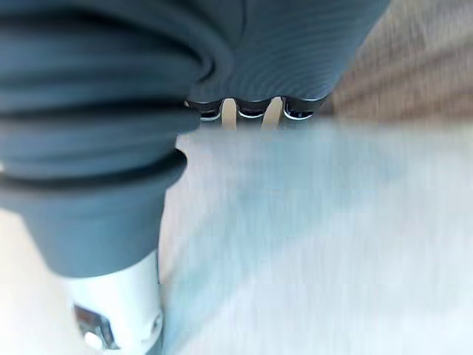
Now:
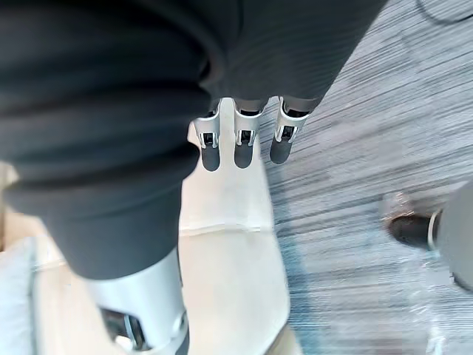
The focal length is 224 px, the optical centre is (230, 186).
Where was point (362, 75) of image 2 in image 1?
out of view
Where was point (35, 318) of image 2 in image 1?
out of view
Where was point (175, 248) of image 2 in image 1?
on the gripper
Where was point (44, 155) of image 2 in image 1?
on the gripper
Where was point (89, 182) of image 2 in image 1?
on the gripper
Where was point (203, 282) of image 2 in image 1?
out of view
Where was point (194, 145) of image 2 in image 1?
on the gripper
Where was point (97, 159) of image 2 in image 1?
on the gripper
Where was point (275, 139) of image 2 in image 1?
moved
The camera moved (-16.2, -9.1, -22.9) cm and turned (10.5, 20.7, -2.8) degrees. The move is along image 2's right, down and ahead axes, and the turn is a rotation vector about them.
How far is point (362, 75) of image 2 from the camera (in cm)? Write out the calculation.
Same point in image 1: out of view, so can't triangulate
Estimated depth ~ 53.5 cm
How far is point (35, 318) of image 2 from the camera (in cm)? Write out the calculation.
Same point in image 1: out of view, so can't triangulate
Estimated depth ~ 38.9 cm
